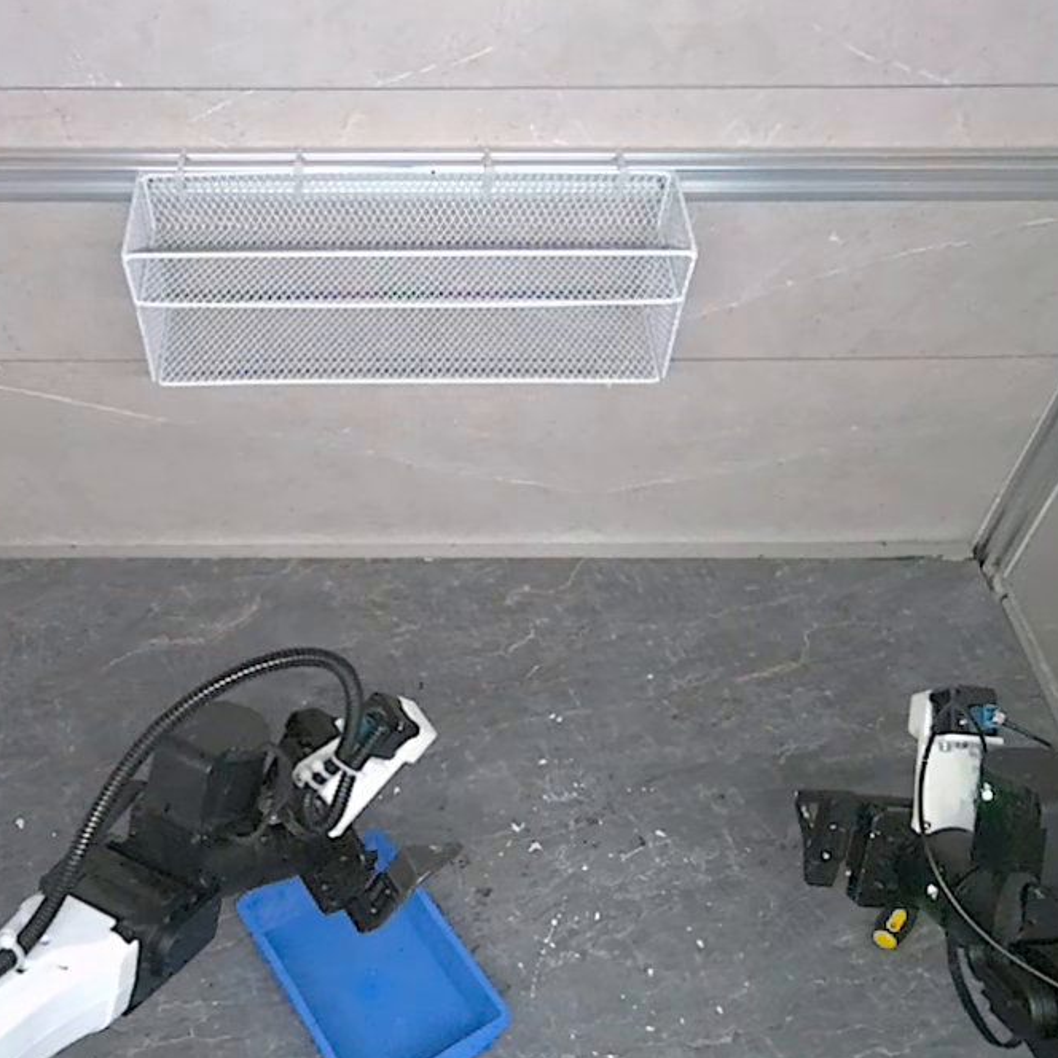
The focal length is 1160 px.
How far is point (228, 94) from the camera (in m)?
0.90
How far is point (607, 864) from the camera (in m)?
1.00
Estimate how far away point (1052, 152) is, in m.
0.94
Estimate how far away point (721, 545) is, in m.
1.26
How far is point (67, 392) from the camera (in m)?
1.12
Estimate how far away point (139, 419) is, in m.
1.14
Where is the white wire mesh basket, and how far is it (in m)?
(219, 297), 0.959 m
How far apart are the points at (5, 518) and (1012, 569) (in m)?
1.09
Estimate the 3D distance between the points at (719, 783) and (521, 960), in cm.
26.0
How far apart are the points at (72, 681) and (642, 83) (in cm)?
72.5
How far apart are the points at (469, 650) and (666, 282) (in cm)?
40.4
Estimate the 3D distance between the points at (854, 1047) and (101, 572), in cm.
83.4
